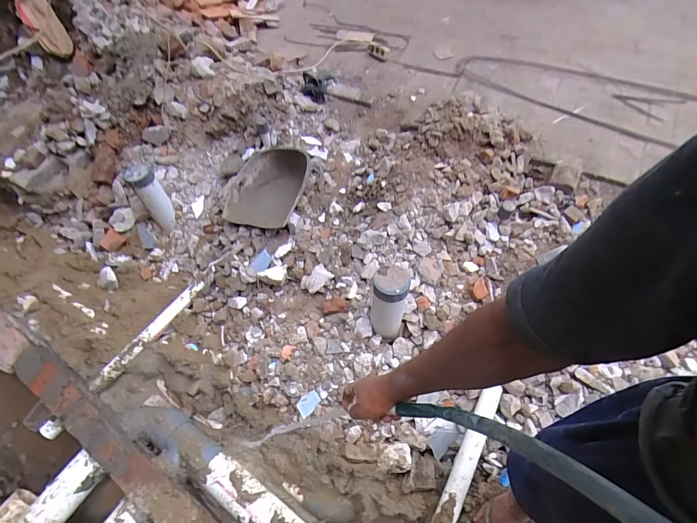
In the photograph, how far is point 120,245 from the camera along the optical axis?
1847mm

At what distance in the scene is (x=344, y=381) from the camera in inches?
47.35

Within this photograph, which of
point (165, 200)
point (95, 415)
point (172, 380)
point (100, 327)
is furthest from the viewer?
point (165, 200)

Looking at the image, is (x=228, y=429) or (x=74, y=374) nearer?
(x=228, y=429)

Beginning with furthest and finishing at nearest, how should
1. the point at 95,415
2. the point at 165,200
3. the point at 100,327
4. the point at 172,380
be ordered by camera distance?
the point at 165,200, the point at 100,327, the point at 172,380, the point at 95,415

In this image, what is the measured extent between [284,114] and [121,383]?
150.0cm

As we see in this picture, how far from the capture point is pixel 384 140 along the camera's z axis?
1.821m

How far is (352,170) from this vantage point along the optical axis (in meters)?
1.809

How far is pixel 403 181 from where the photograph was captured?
1.485 meters

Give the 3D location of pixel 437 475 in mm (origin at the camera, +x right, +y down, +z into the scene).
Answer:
(293, 699, 1136)

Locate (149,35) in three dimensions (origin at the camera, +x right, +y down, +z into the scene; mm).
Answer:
(-1107, -1256, 1935)

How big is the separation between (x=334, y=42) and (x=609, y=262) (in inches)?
97.81

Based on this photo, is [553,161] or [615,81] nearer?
[553,161]

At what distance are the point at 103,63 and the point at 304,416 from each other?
213.7 cm

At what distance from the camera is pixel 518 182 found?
5.071 ft

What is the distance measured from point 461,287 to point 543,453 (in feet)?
3.470

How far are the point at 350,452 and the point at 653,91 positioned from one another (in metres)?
2.232

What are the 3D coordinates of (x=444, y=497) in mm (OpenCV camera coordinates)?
(278, 683, 1004)

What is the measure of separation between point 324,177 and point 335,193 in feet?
0.323

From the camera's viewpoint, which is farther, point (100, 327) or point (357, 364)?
point (100, 327)

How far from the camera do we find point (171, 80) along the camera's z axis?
174.1 cm

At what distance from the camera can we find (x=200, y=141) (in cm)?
183.5

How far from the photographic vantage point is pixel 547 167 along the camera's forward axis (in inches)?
61.70
